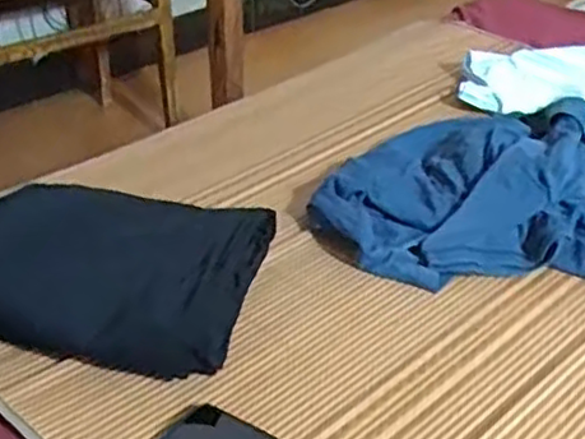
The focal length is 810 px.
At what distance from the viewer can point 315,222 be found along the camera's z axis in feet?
2.78

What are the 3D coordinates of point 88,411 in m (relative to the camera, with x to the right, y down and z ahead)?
(-0.156, 0.147, 0.608)

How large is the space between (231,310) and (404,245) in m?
0.21

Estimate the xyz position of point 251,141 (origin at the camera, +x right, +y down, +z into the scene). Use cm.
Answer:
(-5.3, -10.2, 104.6)

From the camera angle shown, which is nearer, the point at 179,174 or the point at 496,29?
the point at 179,174

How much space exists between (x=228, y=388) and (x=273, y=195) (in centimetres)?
30.3

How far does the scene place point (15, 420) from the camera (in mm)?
596

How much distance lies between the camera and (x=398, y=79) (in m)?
1.16

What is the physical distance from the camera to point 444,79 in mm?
1153

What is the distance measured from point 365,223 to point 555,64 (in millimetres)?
483

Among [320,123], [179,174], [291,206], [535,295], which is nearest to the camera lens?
[535,295]

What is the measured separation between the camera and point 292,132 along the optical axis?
3.503 feet

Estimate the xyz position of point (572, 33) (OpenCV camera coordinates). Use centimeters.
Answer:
(45.5, -30.2, 136.0)

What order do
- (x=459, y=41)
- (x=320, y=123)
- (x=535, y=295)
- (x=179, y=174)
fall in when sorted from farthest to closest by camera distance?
(x=459, y=41) → (x=320, y=123) → (x=179, y=174) → (x=535, y=295)

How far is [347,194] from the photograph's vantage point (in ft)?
2.76

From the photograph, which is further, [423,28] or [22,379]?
[423,28]

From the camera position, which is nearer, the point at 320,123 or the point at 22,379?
the point at 22,379

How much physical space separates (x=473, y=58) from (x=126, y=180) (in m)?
0.51

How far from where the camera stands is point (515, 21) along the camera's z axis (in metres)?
1.35

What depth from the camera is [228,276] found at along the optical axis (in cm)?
69.2

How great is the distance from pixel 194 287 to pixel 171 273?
25 millimetres

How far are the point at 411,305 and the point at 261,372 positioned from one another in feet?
0.55

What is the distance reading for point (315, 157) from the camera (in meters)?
0.96
